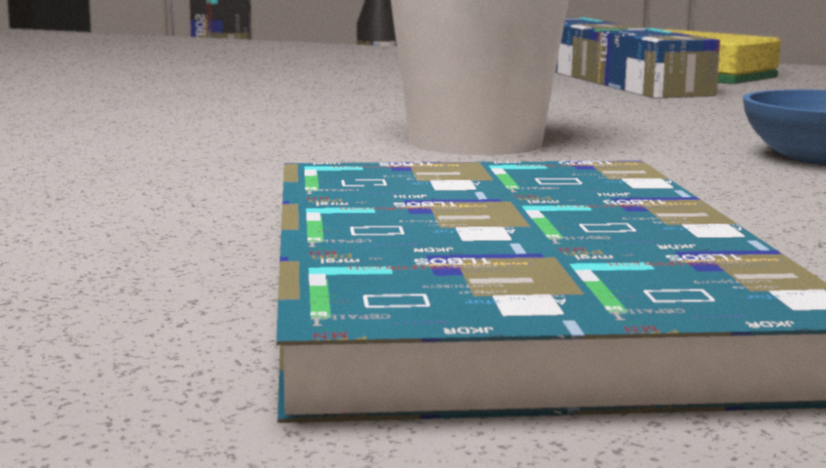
Please give distance of pixel (822, 254) from the box near (639, 58). approx. 15.2 inches
Pixel (667, 195) to pixel (325, 135), how far? approx. 9.8 inches
Check whether the box near (639, 58) lies at a greater depth than pixel (666, 365). Reply YES or NO. YES
Let me know the depth of pixel (266, 172). approx. 19.7 inches
What's the z-distance of pixel (133, 259) from the camera? approx. 14.4 inches
Going by depth from the camera, is pixel (772, 300) the nearer one relative to pixel (822, 254)? Reply YES or NO. YES
Estimate depth: pixel (667, 195). approx. 14.9 inches
